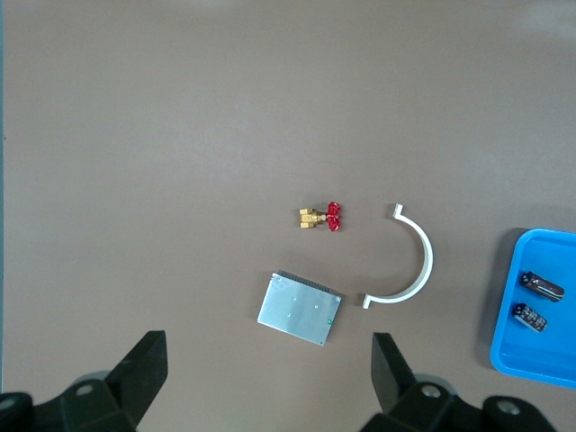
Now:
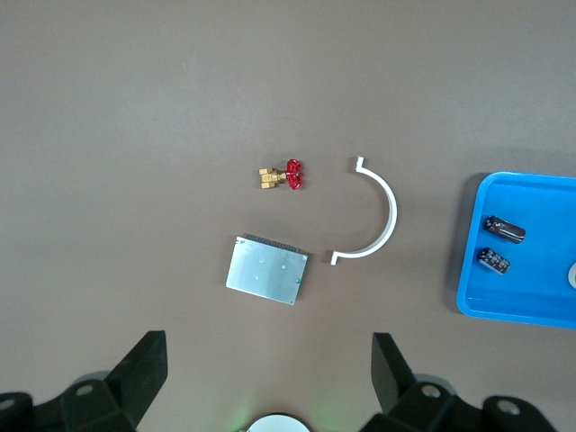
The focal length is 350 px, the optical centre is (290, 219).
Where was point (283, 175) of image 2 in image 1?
[323, 217]
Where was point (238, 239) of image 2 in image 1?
[274, 276]
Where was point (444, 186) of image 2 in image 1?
[480, 239]
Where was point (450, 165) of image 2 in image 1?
[488, 218]
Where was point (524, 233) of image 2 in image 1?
[562, 292]
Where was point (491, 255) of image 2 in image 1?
[528, 311]
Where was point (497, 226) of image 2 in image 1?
[534, 282]
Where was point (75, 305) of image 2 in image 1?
[105, 327]
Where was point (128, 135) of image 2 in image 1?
[177, 168]
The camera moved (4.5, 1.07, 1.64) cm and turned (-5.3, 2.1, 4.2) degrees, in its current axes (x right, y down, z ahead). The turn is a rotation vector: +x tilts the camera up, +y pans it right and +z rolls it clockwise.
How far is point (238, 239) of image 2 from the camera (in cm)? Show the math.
Match in image 1: (274, 276)
Lens distortion: small
Corrected for the turn = (274, 276) rotated by (5.3, -2.1, -4.2) degrees = (264, 245)
Disparity in x = 264 - 238 = 26 px
Pixels from centre = 264 - 290 = -26 px
Depth = (focal length * move right - pixels from centre * move ahead) / disparity = (350 * 4.5 - (-26) * 1.64) / 26 = (1575 - (-42.64)) / 26 = 1617.64 / 26 = 62.2 cm
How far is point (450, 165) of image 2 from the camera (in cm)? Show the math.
Match in image 1: (488, 218)
Lens distortion: small
Corrected for the turn = (488, 218) rotated by (5.3, -2.1, -4.2) degrees = (471, 172)
Disparity in x = 471 - 450 = 21 px
Pixels from centre = 471 - 290 = 181 px
Depth = (focal length * move right - pixels from centre * move ahead) / disparity = (350 * 4.5 - 181 * 1.64) / 21 = (1575 - 296.84) / 21 = 1278.16 / 21 = 60.9 cm
